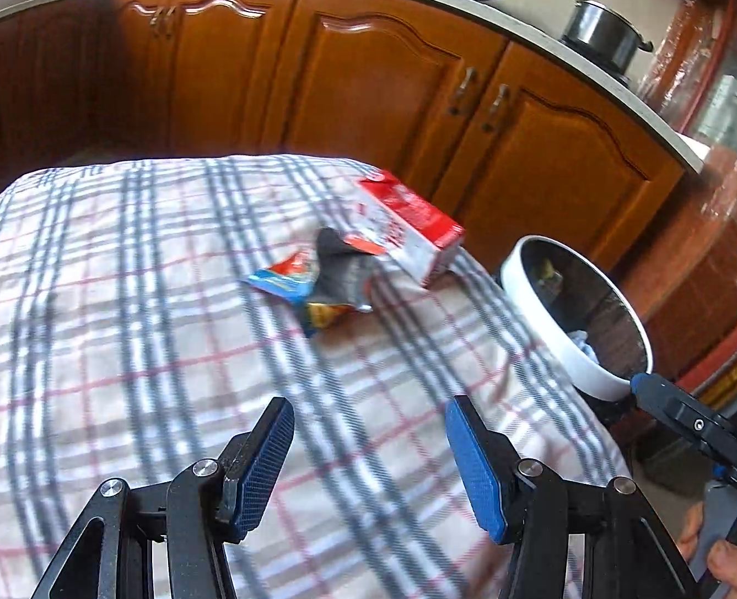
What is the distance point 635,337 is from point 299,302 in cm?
37.3

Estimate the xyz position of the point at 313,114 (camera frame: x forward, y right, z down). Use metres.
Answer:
(0.690, -0.123, -0.423)

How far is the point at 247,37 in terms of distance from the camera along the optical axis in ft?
1.968

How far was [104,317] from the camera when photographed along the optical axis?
151 mm

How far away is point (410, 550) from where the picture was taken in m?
0.124

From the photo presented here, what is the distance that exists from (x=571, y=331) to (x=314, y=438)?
0.389 meters

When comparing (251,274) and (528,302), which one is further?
(528,302)

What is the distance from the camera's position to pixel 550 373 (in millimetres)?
224

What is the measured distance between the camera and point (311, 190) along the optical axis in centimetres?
29.2

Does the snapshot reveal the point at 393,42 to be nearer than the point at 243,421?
No

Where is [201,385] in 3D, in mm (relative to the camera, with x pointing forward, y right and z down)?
(151, -83, 42)

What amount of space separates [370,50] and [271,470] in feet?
2.412

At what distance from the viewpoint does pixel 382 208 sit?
23.8cm

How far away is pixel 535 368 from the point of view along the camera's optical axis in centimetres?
22.3

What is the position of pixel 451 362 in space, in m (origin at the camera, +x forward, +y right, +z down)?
(0.214, 0.054, 0.041)

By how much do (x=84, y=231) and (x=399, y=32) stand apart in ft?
2.105

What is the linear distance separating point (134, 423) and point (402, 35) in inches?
28.54

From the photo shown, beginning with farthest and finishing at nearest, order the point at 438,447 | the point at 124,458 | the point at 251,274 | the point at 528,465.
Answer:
the point at 251,274
the point at 438,447
the point at 124,458
the point at 528,465

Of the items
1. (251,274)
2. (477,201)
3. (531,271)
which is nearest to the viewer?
(251,274)

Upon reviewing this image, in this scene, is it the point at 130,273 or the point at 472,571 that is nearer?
the point at 472,571

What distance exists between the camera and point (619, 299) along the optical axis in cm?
34.0

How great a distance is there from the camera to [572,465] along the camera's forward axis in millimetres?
175

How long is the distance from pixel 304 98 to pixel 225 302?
670 mm
